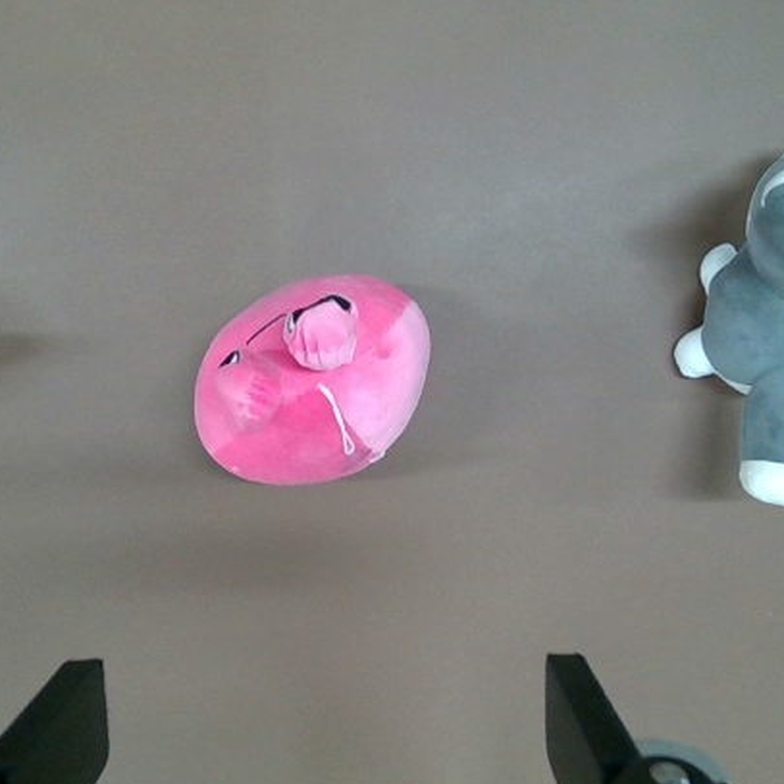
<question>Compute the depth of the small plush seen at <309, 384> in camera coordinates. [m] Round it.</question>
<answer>0.49 meters</answer>
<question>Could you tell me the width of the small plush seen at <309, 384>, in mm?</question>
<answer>163 millimeters</answer>
